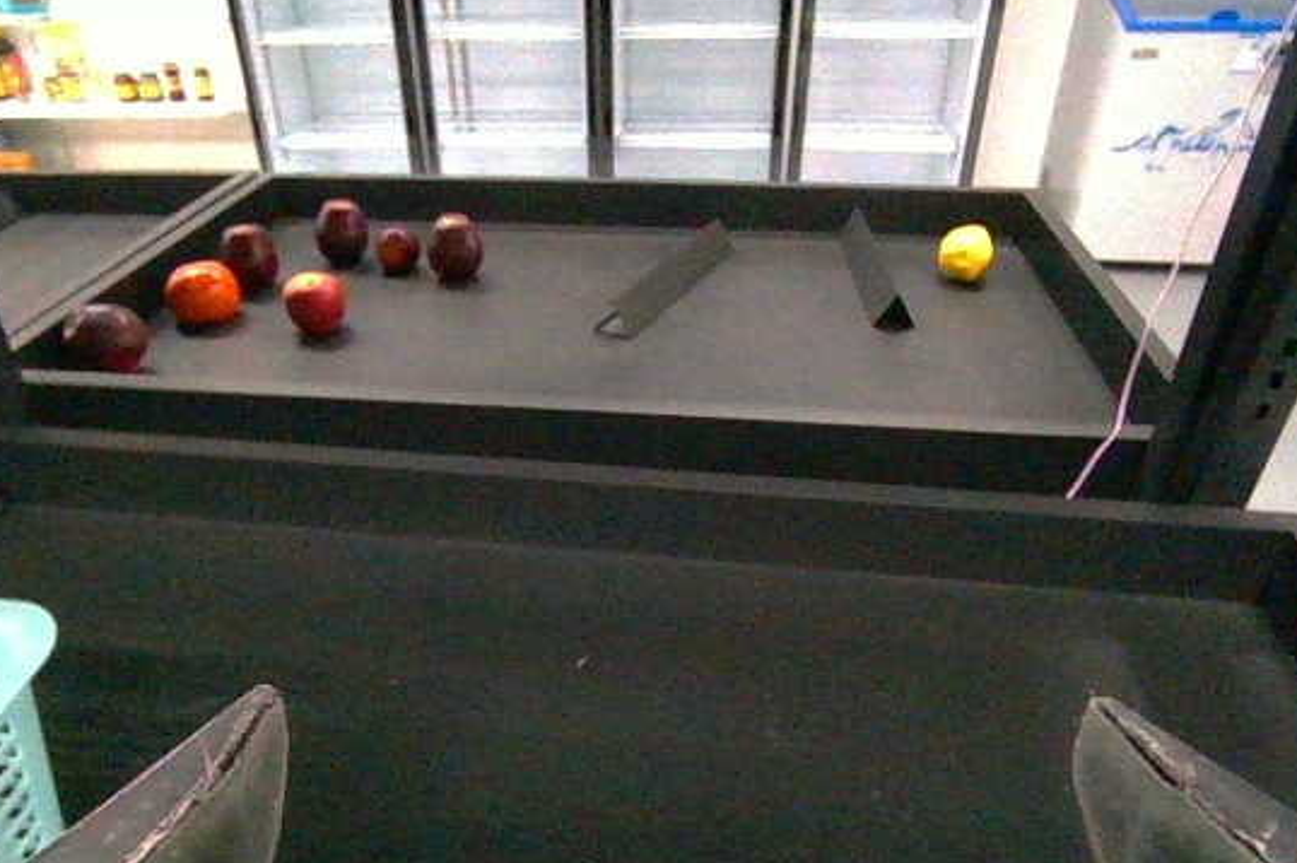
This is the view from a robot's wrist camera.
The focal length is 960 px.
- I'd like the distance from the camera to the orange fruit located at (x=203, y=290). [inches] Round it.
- 47 in.
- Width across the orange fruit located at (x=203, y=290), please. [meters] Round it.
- 0.09 m.
